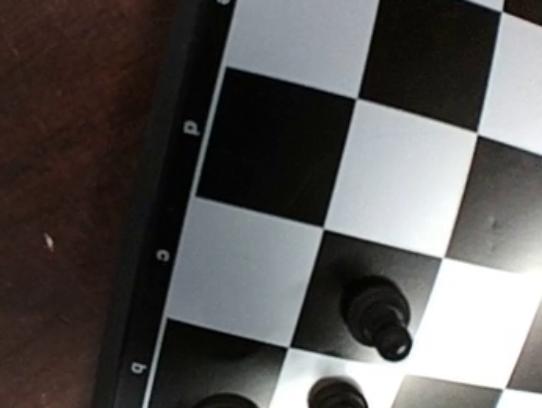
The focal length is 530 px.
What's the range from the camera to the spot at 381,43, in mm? Around 120 millimetres.
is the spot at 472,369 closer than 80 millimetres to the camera No
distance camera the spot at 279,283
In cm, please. Looks like 12.8 centimetres.
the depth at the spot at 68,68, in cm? Depth: 13.5 centimetres.
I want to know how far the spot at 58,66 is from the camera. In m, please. I'd say 0.135 metres.
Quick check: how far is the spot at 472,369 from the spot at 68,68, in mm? About 138 millimetres.
